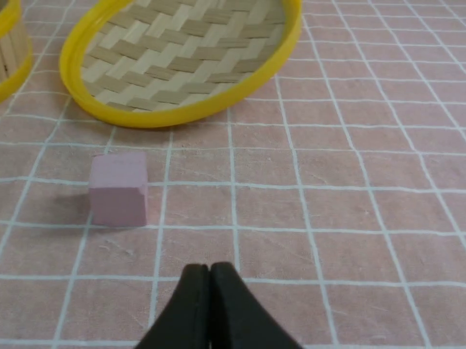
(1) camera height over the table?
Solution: 0.218 m
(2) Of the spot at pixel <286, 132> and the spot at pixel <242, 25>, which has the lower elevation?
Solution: the spot at pixel <286, 132>
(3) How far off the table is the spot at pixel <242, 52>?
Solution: 0.052 m
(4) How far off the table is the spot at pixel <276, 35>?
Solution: 0.070 m
